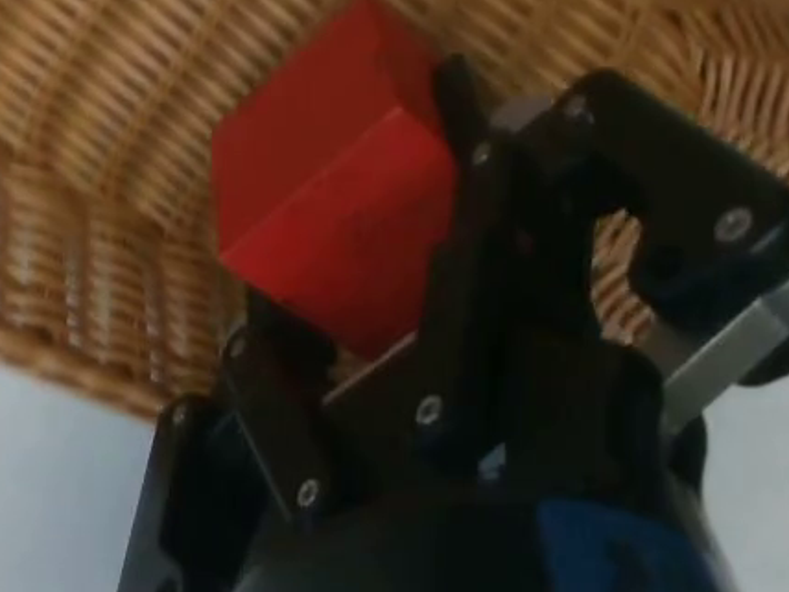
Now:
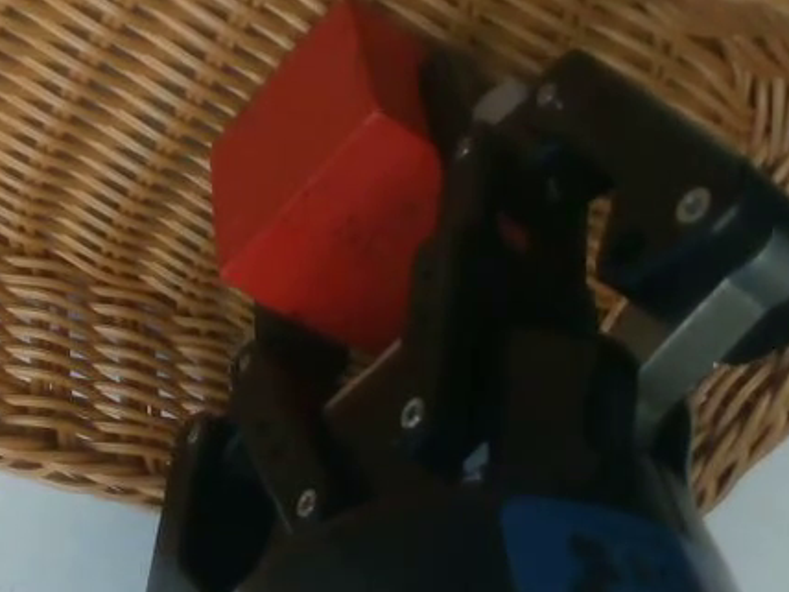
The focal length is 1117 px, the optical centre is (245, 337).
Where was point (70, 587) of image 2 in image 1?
[15, 532]
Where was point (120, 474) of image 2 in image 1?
[107, 379]
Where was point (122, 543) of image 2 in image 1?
[73, 487]
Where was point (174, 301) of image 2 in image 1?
[162, 227]
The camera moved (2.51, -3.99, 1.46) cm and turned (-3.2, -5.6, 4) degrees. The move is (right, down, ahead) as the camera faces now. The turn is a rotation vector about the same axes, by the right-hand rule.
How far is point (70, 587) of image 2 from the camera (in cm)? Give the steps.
Same point in image 1: (15, 532)
Lens distortion: small
Corrected for the turn = (15, 532) rotated by (3.2, 5.6, -4) degrees = (140, 477)
Parallax in y = 477 − 587 = -110 px
Pixels from centre = 477 − 337 = 140 px
Depth = (focal length × move down − pixels from centre × move ahead) ÷ parallax = (1117 × (-3.99) − 140 × 1.46) ÷ (-110) = (-4456.83 − 204.4) ÷ (-110) = -4661.23 ÷ (-110) = 42.4 cm
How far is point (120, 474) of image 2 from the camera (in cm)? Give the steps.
Same point in image 1: (107, 379)
Lens distortion: small
Corrected for the turn = (107, 379) rotated by (3.2, 5.6, -4) degrees = (218, 322)
Parallax in y = 322 − 474 = -152 px
Pixels from centre = 322 − 337 = -15 px
Depth = (focal length × move down − pixels from centre × move ahead) ÷ parallax = (1117 × (-3.99) − (-15) × 1.46) ÷ (-152) = (-4456.83 − (-21.9)) ÷ (-152) = -4434.93 ÷ (-152) = 29.2 cm
